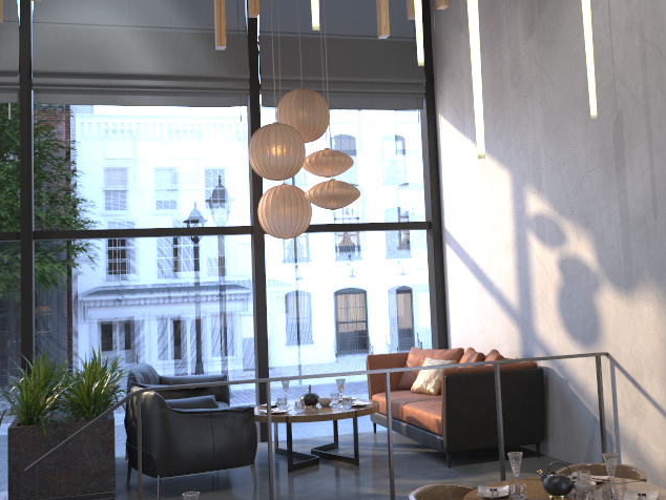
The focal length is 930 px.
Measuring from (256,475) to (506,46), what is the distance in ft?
13.2

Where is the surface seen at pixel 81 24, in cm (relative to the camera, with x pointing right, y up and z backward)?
(-233, 209, -875)

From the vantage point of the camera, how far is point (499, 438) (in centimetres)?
617

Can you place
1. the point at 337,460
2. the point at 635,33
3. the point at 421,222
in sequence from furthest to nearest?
the point at 421,222 → the point at 337,460 → the point at 635,33

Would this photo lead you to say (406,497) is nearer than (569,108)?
Yes

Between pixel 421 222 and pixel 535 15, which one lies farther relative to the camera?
pixel 421 222

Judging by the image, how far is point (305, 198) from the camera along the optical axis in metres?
8.09

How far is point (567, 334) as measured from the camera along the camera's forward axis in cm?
693

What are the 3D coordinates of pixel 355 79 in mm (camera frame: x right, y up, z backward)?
(226, 1713, -9278)

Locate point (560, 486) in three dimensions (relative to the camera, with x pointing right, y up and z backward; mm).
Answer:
(1207, -1255, -4944)

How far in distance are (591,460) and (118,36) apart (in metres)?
5.65

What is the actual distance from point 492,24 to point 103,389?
441 centimetres

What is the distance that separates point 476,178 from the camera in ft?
28.0

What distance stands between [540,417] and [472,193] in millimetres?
2328

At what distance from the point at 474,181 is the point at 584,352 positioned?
2.40 metres

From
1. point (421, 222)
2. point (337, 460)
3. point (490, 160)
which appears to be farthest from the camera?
point (421, 222)

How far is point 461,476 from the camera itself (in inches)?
266

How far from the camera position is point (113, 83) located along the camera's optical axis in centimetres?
875

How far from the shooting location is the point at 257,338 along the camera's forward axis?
8965mm

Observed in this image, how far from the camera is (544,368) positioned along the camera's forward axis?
7.32m

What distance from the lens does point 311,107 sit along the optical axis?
26.1 ft

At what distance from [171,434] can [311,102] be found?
3018mm

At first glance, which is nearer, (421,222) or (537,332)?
(537,332)
